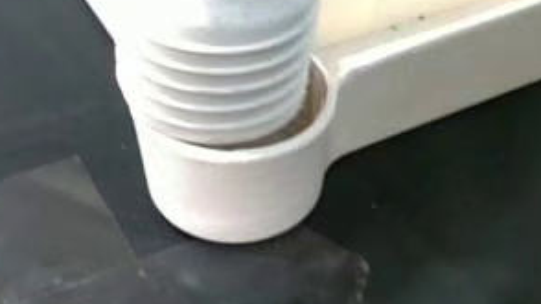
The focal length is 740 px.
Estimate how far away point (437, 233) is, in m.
0.203
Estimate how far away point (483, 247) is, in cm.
20.1
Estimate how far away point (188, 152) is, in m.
0.175
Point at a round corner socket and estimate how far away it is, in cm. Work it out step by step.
Position in the image: (229, 196)
Edges: (150, 195), (330, 139)
Size in pixels = sqrt((330 - 150)^2 + (195 - 139)^2) = 189 px
Physical size: about 5.0 cm
Distance = focal length * physical size / size in pixels = 740 * 5.0 / 189 = 19.6 cm
